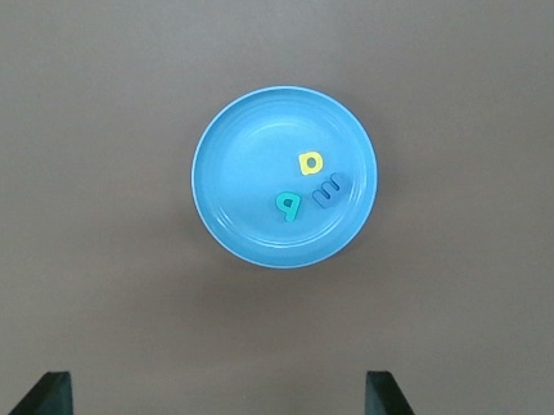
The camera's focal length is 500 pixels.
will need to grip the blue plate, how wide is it Looks like 195 mm.
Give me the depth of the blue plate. It's 545 mm away.
